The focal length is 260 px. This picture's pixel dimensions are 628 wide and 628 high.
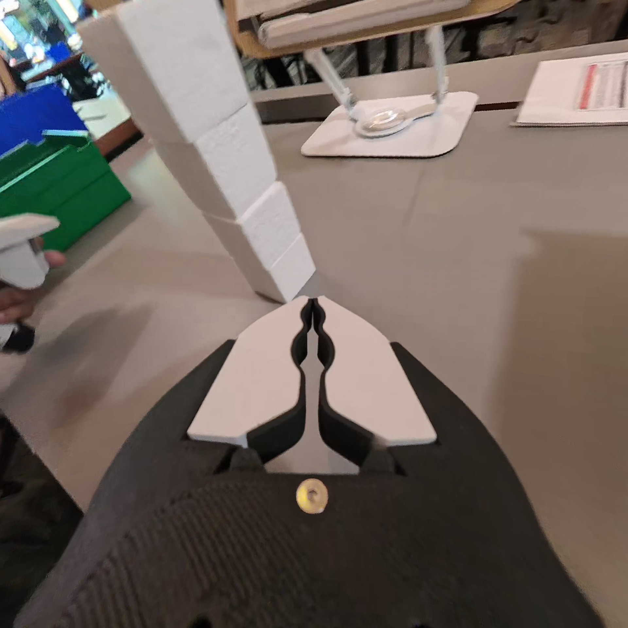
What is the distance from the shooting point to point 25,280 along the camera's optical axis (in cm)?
25.9

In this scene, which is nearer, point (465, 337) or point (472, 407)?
point (472, 407)

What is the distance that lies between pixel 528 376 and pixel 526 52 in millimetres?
2978

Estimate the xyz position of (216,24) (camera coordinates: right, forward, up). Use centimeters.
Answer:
(-4.6, 12.4, 13.7)

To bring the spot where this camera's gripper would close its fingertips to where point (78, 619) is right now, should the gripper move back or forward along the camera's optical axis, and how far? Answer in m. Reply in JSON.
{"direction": "back", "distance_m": 0.109}

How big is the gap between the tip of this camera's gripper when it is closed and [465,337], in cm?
12.6

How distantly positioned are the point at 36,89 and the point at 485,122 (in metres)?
0.916

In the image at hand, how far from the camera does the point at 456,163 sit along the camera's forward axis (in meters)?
0.310

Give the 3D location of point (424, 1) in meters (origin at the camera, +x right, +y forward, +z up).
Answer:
(0.090, 0.214, 0.254)

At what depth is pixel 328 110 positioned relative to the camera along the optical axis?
0.485 metres

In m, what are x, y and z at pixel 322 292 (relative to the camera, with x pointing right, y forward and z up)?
(0.008, 0.253, 0.020)

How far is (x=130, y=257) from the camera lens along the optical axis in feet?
1.237

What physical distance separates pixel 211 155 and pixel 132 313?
240mm

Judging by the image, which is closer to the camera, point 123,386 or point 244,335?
point 244,335

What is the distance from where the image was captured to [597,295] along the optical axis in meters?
0.188

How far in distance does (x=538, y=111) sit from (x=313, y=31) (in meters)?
0.281

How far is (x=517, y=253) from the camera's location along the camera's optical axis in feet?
0.734

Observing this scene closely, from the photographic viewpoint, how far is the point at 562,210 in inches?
9.29

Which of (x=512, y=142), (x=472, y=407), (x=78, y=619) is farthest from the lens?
(x=512, y=142)

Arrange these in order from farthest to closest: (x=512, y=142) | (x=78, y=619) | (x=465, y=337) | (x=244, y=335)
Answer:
1. (x=512, y=142)
2. (x=465, y=337)
3. (x=244, y=335)
4. (x=78, y=619)

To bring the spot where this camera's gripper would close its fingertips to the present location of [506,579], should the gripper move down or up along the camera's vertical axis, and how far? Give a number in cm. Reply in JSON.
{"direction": "down", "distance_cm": 4.9}

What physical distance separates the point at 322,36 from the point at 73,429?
0.453m

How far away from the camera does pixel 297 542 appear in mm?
45

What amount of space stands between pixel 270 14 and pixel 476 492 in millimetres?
439

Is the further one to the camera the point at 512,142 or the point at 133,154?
the point at 133,154

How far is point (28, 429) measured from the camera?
252 mm

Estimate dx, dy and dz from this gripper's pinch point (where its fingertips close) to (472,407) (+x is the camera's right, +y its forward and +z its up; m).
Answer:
(0.103, 0.024, -0.067)
